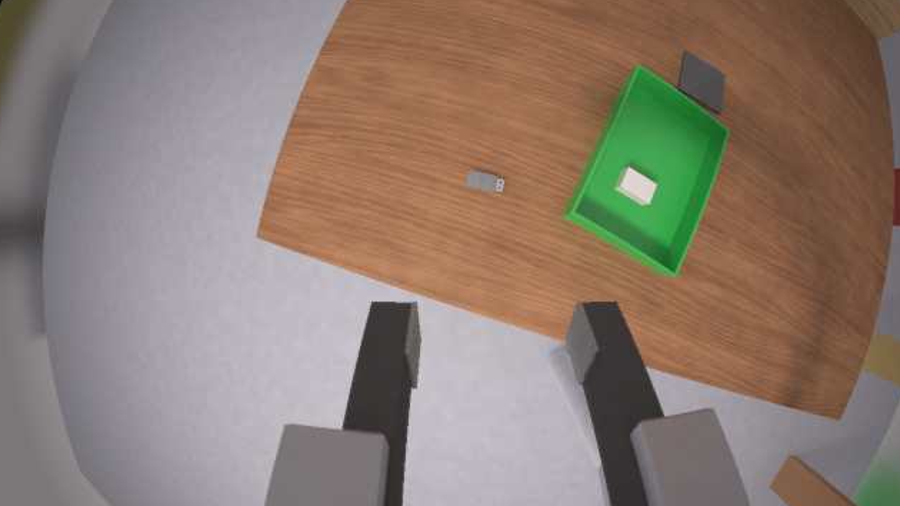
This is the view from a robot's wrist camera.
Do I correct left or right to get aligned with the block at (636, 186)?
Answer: Right, no doubt.
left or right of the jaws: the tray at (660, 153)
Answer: The tray? right.
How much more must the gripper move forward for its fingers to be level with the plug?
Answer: Estimated 0.286 m.
